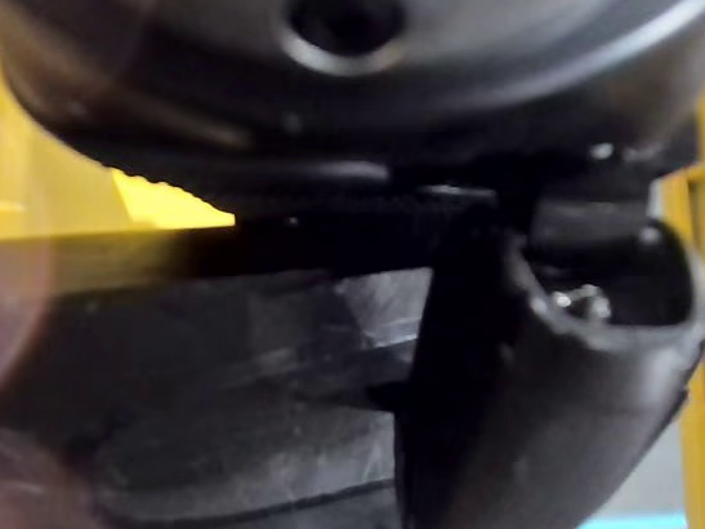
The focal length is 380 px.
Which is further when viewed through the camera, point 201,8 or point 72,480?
point 72,480

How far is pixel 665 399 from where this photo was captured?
4.7 centimetres

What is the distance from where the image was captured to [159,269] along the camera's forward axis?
0.07 meters

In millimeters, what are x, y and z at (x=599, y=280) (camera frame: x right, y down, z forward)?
(35, 2, 55)

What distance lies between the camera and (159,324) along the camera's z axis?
0.07m

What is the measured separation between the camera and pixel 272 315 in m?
0.08

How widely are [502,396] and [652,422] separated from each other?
19 mm

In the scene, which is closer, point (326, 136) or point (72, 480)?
point (326, 136)

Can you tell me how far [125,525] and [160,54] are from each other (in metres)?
0.09

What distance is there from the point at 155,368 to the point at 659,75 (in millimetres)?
92

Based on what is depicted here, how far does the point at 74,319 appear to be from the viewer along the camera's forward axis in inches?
2.67

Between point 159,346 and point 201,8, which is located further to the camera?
point 159,346

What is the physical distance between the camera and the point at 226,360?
0.08 meters

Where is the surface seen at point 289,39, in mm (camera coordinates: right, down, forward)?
(-7, -24, 43)

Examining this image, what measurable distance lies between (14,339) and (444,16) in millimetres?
82

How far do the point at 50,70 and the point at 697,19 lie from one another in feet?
0.24

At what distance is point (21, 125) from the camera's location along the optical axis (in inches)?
4.69

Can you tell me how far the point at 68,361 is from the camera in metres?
0.07

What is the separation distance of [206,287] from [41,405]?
0.128 ft

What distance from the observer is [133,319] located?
7.1cm

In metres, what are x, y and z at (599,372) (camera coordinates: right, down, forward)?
(0.030, 0.013, 0.046)
